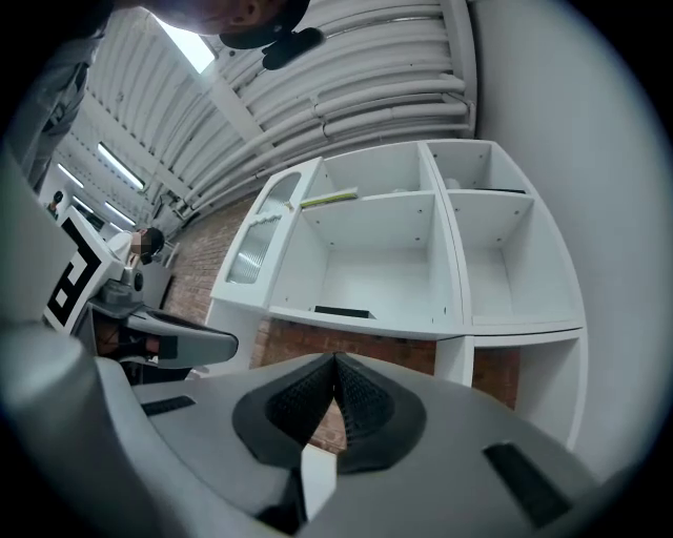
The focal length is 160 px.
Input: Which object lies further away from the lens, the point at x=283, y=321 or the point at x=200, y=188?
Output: The point at x=200, y=188
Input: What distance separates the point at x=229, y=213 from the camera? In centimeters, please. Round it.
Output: Approx. 155 centimeters
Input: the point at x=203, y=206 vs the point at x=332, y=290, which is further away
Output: The point at x=203, y=206
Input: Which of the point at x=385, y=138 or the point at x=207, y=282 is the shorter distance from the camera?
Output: The point at x=385, y=138
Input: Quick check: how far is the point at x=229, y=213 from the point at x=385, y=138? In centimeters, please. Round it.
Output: Approx. 173 centimeters
